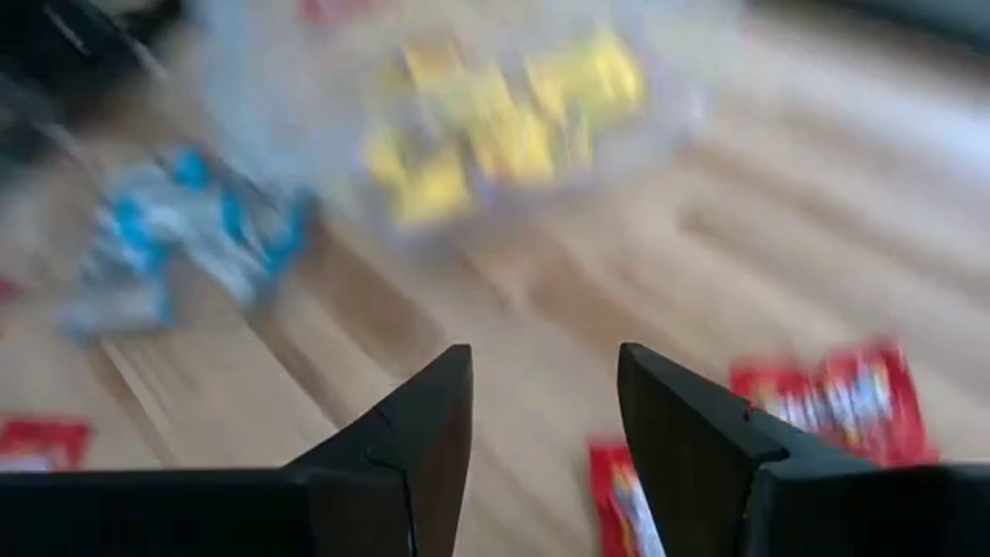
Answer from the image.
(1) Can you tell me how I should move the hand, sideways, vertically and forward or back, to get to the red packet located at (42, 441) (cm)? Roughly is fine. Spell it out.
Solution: left by thirty-three centimetres, down by seventeen centimetres, forward by nineteen centimetres
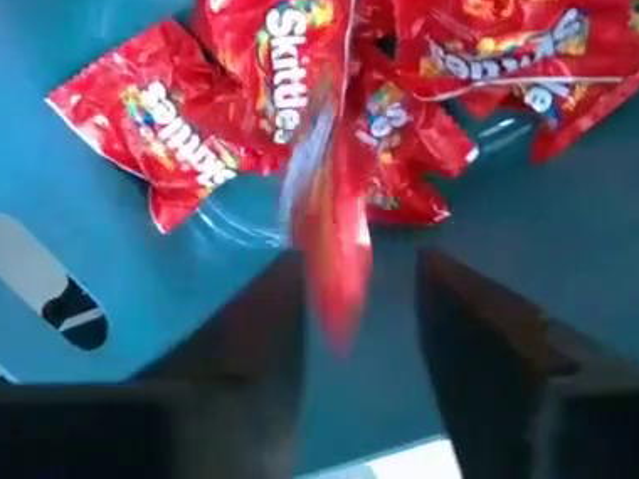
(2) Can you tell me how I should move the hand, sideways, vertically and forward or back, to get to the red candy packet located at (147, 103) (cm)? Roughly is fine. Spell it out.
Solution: left by eight centimetres, up by one centimetre, forward by twelve centimetres
